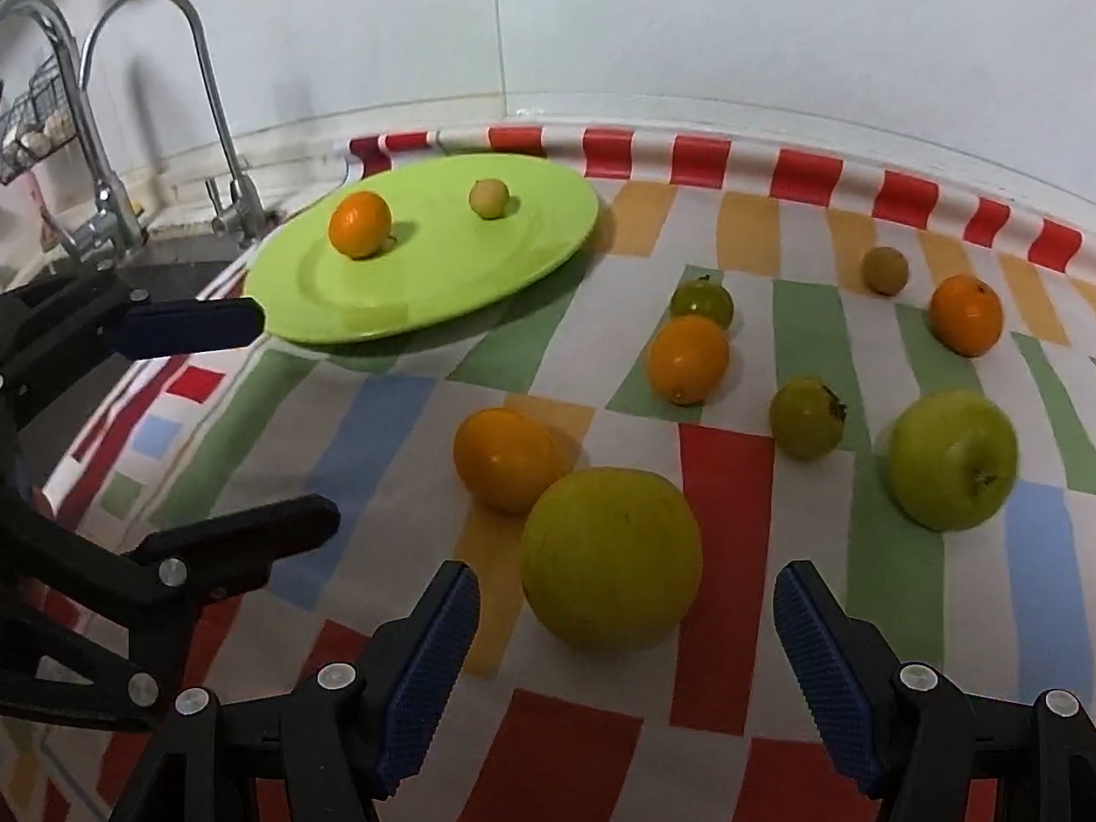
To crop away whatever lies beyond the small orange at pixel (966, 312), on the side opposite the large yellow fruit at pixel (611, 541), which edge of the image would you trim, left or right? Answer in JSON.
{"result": "right"}
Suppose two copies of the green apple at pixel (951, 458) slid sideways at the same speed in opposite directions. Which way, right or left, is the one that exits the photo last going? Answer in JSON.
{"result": "left"}
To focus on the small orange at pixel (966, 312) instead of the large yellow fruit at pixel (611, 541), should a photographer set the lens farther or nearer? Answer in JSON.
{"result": "farther"}
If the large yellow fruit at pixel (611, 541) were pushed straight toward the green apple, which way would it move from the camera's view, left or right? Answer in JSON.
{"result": "right"}
